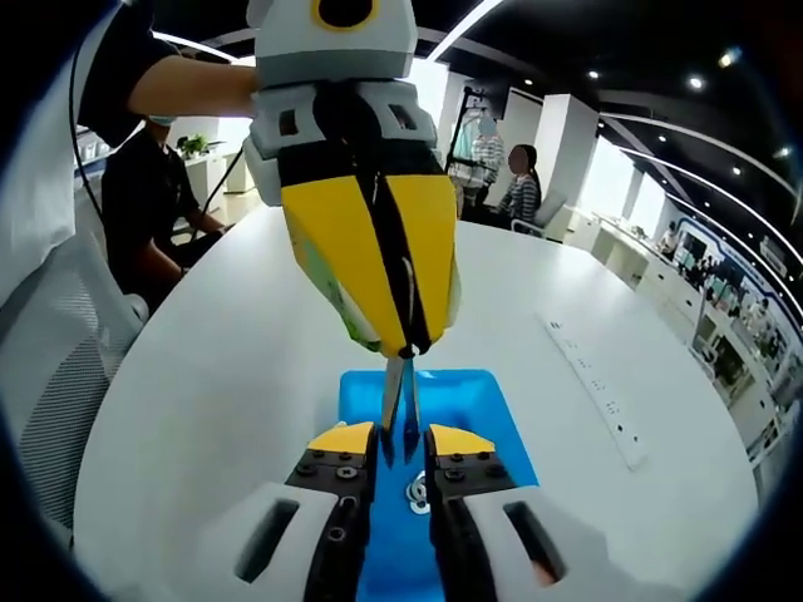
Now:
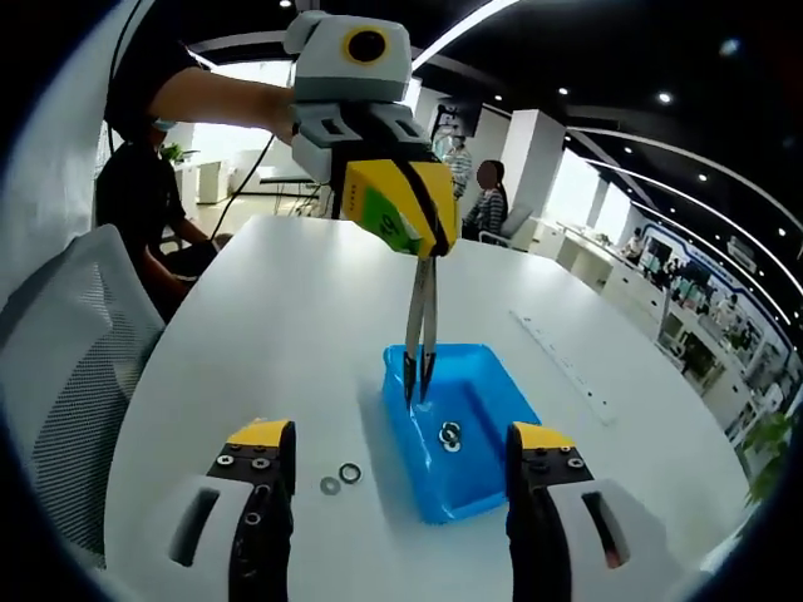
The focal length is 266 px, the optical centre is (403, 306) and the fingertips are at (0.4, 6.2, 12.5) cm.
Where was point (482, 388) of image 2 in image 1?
[477, 420]
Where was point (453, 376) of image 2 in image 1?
[445, 409]
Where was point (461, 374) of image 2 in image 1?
[454, 405]
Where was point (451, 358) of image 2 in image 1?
[445, 387]
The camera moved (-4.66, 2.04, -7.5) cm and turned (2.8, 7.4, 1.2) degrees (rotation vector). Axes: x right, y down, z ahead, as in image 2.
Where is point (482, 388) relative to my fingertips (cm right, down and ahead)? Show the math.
Same point in image 1: (477, 420)
Lens distortion: too large to triangulate
Estimated depth ≈ 27.9 cm
Right of the camera ≈ 8.9 cm
Down from the camera ≈ 9.1 cm
Offset = (right, down, depth) − fingertips = (8.9, 9.1, 27.9) − (0.4, 6.2, 12.5) = (8.5, 2.9, 15.4) cm
If I closed now, would that point be between the fingertips? no
